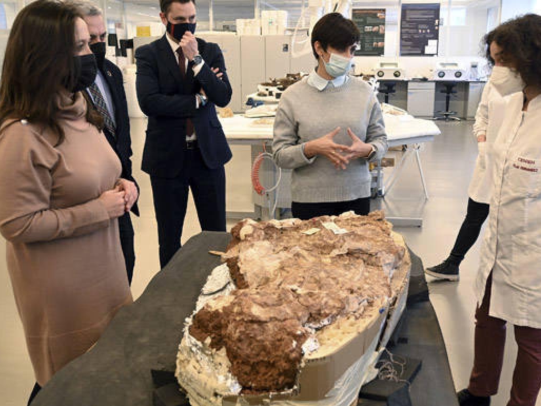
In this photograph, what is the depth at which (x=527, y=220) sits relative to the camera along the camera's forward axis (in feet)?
5.38

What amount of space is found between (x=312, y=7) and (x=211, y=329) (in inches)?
178

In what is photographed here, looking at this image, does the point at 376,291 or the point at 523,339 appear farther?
the point at 523,339

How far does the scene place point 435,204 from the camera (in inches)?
198

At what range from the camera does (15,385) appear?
2.36 meters

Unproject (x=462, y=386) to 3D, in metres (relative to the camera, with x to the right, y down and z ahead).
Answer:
(0.81, 0.77, 2.24)

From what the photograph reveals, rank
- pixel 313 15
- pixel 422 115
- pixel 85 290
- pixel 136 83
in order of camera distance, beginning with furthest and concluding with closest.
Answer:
pixel 422 115, pixel 313 15, pixel 136 83, pixel 85 290

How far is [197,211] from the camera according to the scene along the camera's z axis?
2.57 metres

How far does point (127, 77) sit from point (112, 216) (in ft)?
37.8

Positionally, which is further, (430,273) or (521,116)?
(430,273)

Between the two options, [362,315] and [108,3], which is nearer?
[362,315]

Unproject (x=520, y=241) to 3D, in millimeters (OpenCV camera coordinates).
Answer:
(789, 121, 1666)

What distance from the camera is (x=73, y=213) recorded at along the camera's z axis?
1.41m

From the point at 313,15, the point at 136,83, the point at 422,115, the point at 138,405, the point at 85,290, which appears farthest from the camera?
the point at 422,115

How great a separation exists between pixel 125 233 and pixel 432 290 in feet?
6.17

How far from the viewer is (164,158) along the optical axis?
2.42 metres

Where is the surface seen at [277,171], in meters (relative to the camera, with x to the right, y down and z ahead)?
(0.06, -0.26, 4.33)

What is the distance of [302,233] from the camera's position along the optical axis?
161 cm

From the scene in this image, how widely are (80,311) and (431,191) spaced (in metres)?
4.57

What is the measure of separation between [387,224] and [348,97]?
2.14 feet

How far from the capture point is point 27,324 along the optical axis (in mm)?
1496

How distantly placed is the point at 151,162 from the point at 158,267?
134 cm

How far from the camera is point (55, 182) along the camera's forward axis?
1388 millimetres
